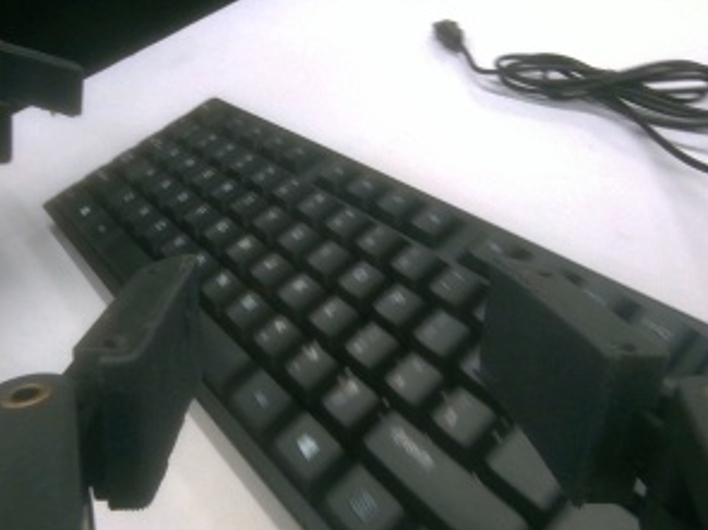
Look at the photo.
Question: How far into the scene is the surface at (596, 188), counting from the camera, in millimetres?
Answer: 249 millimetres

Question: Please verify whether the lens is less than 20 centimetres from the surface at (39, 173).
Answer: no

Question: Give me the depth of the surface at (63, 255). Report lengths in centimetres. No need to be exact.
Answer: 27 centimetres

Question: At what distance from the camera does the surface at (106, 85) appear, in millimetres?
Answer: 427 millimetres

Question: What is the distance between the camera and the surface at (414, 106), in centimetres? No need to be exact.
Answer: 32 centimetres

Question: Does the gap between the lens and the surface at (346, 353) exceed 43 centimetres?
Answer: no

